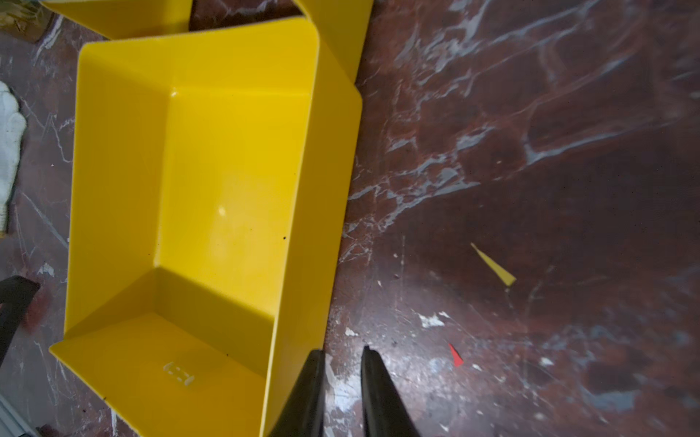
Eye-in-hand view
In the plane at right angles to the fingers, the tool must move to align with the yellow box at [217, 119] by 0.098m to the left and 0.068m up.
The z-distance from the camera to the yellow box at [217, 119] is 0.190m.
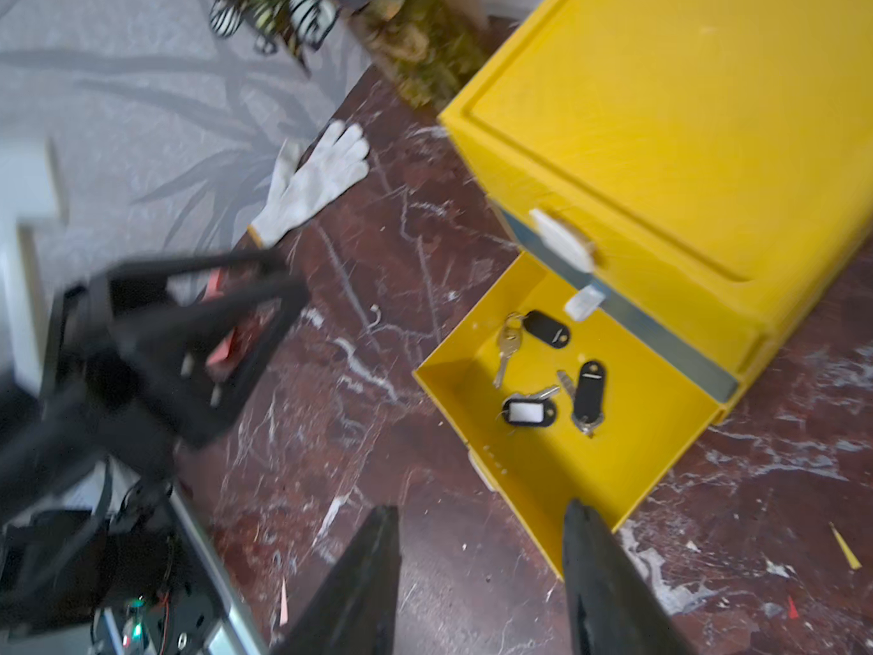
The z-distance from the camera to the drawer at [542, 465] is 0.362m.
